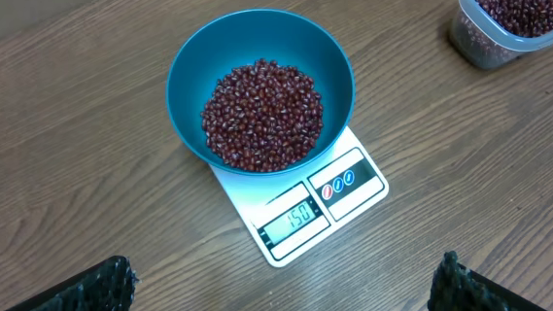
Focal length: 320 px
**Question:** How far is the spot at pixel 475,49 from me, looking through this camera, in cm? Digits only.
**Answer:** 37.3

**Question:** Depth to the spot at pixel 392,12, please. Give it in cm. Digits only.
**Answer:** 43.7

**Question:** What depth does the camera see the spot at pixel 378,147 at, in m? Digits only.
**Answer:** 0.369

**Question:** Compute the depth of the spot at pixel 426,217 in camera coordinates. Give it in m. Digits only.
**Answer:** 0.340

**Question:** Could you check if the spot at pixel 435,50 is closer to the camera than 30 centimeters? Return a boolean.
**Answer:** False

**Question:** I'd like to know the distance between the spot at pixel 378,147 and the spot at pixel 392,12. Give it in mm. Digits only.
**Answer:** 206

